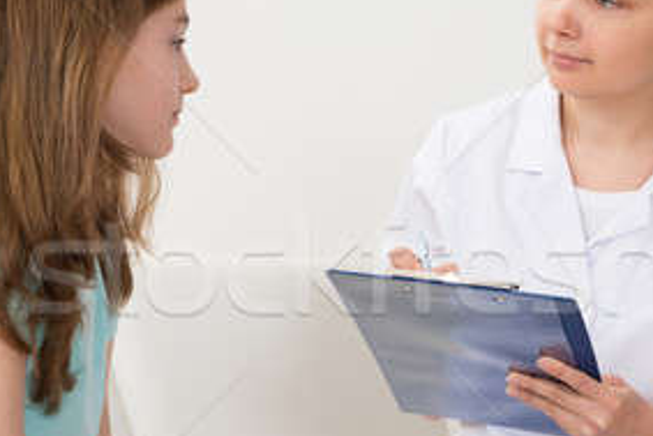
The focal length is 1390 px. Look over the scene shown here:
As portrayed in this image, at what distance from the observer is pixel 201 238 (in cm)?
219

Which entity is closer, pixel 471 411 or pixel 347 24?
pixel 471 411

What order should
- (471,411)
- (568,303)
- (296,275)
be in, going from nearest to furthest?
1. (568,303)
2. (471,411)
3. (296,275)

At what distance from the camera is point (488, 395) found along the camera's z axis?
1.36 meters

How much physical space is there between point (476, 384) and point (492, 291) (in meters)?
0.21

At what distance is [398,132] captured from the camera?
85.1 inches

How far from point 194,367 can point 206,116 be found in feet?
2.02

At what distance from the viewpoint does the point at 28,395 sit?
1.15m

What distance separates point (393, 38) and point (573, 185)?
2.45 ft

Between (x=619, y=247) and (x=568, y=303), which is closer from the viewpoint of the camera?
(x=568, y=303)

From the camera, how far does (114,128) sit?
49.9 inches

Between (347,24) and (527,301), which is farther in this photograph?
(347,24)

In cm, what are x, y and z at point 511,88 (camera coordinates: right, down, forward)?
(28, -20, 213)

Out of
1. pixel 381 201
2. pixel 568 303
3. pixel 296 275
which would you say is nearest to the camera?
pixel 568 303

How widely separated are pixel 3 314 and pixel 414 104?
1170mm

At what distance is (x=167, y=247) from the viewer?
2197 mm

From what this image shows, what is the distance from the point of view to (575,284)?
4.68 feet

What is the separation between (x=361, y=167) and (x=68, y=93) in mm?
1014

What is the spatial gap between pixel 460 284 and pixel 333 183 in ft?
3.33

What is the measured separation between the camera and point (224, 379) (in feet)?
5.45

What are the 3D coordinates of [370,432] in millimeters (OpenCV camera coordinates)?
(55, 268, 1731)

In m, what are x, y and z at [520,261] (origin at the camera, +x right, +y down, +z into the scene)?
(0.20, 0.05, 1.46)

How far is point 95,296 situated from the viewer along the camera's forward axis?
1.24 m
